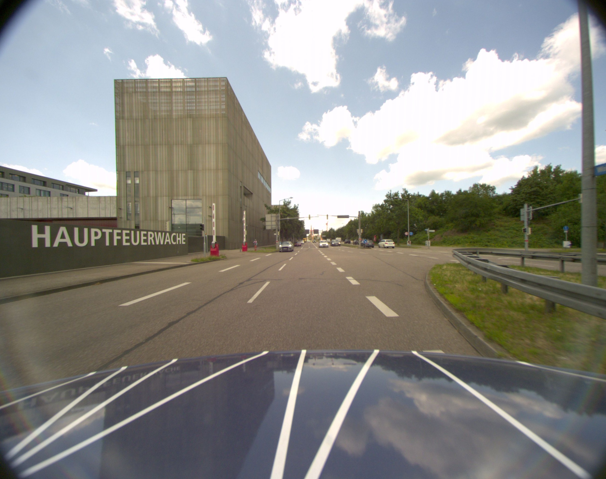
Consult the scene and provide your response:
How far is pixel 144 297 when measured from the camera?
6799mm

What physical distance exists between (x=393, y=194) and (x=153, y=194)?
47.0m

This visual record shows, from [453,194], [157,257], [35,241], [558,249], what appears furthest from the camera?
[453,194]

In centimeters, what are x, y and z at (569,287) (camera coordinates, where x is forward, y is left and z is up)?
(560, -700, -126)

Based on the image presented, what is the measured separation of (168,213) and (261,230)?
25.1 meters

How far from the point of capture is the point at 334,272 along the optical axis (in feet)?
35.7

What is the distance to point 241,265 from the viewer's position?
15118 mm

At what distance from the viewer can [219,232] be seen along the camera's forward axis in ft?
111

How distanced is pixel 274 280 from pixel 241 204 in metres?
33.6

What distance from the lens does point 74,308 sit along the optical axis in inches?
227

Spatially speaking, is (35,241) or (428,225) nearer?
(35,241)

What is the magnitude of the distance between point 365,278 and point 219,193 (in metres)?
30.6

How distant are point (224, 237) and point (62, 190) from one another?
3642 inches

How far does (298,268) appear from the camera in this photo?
12567 millimetres

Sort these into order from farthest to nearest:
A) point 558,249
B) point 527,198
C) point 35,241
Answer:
point 527,198
point 558,249
point 35,241

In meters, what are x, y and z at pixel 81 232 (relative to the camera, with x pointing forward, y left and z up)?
(11.97, 12.25, 0.38)

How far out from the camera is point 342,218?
3657cm

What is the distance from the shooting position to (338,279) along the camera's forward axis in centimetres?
909

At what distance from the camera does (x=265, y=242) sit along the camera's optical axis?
60935mm

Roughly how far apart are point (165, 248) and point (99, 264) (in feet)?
19.4

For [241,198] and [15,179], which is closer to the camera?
[241,198]

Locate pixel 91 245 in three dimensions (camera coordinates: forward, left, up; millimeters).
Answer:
(12444, 12217, -359)

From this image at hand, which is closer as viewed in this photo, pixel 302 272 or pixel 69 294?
pixel 69 294
